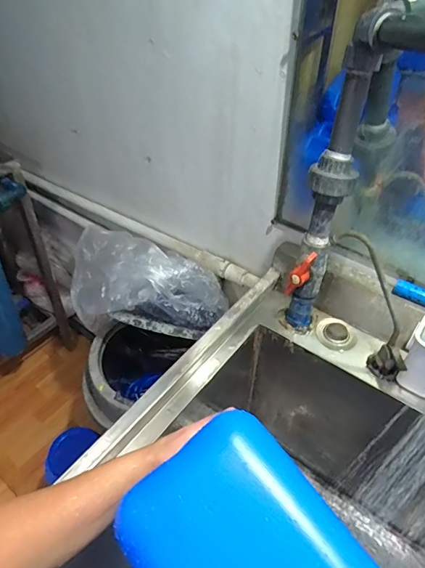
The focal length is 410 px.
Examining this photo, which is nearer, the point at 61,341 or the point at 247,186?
the point at 247,186

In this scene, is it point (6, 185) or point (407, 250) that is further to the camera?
point (6, 185)

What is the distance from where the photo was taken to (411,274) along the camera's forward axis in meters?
0.708

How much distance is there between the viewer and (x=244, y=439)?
1.201 feet

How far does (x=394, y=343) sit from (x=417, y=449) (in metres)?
0.342

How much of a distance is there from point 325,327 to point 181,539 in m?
0.492

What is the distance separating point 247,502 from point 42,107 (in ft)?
4.001

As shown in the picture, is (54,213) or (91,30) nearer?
(91,30)

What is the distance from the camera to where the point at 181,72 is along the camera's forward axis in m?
0.816

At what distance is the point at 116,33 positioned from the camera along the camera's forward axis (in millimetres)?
869

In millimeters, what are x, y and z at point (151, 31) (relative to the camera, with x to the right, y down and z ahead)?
(-119, -495, 800)

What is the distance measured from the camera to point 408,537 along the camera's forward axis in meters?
0.826

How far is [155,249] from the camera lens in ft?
2.998

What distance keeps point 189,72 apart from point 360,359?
634 mm

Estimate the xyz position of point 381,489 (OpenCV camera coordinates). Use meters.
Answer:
(0.361, 0.438, 0.867)

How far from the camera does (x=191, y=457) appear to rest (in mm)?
362

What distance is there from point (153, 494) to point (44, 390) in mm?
1513

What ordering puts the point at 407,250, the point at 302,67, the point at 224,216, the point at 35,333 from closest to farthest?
1. the point at 407,250
2. the point at 224,216
3. the point at 35,333
4. the point at 302,67

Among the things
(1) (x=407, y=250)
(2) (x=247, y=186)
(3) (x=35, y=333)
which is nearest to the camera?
(1) (x=407, y=250)

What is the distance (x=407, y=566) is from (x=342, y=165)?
0.800 m

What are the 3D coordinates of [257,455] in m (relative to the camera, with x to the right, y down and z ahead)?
(0.039, 0.150, 0.356)

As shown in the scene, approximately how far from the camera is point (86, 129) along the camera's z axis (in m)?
1.221

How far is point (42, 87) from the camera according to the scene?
1.111 metres
